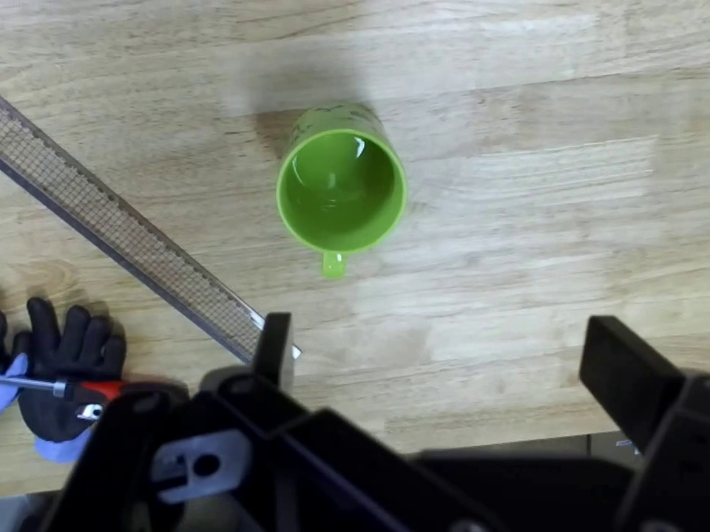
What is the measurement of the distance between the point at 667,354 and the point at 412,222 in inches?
12.06

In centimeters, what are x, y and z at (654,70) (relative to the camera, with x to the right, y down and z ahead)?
(22.8, -14.9, 42.2)

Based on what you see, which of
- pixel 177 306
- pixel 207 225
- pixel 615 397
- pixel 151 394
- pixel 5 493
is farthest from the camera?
pixel 5 493

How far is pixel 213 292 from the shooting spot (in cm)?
48.3

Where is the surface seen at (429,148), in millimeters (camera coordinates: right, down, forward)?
(59, -95, 437)

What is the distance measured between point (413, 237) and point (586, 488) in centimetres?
38.9

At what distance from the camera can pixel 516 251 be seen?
487 millimetres

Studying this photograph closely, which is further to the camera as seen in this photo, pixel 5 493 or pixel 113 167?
pixel 5 493

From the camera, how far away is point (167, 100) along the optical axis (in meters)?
0.407

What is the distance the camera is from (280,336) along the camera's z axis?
14.0 centimetres

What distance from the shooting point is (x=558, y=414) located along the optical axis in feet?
1.920

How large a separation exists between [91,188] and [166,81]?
10.9 centimetres

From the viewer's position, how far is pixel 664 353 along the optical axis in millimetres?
554

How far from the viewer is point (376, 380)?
546 millimetres

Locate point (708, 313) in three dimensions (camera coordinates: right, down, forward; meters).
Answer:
(0.341, 0.046, 0.534)

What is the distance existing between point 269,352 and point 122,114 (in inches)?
13.66

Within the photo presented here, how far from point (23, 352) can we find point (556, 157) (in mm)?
494

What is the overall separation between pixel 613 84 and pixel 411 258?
8.20 inches

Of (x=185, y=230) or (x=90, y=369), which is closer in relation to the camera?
(x=185, y=230)

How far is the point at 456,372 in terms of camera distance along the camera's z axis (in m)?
0.547

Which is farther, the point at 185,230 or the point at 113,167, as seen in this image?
the point at 185,230

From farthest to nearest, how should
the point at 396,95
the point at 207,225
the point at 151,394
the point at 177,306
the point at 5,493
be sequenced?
the point at 5,493, the point at 177,306, the point at 207,225, the point at 396,95, the point at 151,394

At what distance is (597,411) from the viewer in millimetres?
585
